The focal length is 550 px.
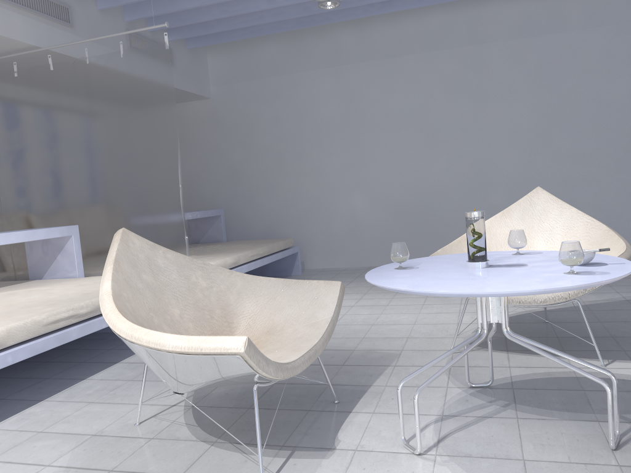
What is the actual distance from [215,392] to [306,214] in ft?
12.4

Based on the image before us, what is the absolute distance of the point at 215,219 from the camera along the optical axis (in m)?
5.82

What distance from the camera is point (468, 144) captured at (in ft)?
17.9

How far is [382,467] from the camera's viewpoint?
5.31 feet

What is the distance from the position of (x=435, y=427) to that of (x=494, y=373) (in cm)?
59

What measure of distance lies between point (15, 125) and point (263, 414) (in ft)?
9.82

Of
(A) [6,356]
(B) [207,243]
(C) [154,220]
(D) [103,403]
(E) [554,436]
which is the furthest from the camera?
(B) [207,243]

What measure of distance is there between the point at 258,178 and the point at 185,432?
4369 mm

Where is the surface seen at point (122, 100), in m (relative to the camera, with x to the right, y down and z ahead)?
(-1.27, -0.90, 3.59)

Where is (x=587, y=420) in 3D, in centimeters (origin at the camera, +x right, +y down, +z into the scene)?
(90, 61, 181)

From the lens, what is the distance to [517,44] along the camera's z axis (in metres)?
5.23

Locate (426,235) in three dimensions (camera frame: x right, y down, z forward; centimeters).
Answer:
(115, -1, 566)

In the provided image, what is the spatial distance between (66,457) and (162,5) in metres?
3.89

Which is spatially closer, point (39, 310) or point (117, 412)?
point (117, 412)

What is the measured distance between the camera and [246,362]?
1447 mm

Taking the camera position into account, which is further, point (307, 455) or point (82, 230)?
point (82, 230)

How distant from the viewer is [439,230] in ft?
18.4

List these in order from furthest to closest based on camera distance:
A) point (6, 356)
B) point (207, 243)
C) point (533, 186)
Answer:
point (207, 243) → point (533, 186) → point (6, 356)

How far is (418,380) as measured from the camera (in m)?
2.32

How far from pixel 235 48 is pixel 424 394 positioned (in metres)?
4.93

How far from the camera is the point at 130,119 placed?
3592mm

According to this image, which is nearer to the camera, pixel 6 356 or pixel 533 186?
pixel 6 356

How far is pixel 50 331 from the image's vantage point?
7.95 feet
